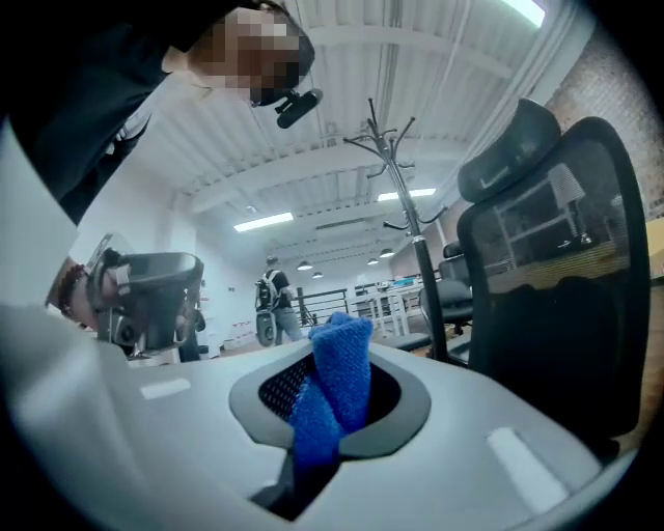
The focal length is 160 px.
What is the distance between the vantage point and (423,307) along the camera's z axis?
0.869 meters

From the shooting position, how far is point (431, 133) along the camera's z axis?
6.263 ft

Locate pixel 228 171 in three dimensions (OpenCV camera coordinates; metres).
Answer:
(-1.787, -1.553, 2.132)

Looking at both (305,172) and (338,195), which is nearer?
(305,172)

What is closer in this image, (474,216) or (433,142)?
(474,216)

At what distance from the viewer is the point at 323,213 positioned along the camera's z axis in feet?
12.982

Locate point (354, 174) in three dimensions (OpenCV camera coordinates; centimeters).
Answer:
(38.4, -171.8, 279.0)

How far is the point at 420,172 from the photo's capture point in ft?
8.958

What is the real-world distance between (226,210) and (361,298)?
3.300 meters

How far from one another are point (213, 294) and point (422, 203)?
5380mm

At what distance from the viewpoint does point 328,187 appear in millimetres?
3031

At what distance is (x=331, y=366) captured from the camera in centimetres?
7.2

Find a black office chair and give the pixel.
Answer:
(559,271)

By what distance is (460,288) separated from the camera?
3.036ft

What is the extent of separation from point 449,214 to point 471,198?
4.069m

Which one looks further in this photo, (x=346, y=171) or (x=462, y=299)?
(x=346, y=171)

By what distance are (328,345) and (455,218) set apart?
175.77 inches

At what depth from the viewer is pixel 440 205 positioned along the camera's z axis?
362.8 centimetres

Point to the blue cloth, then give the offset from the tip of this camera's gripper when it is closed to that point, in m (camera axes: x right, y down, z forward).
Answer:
[342, 352], offset (0.011, -0.008, -0.034)
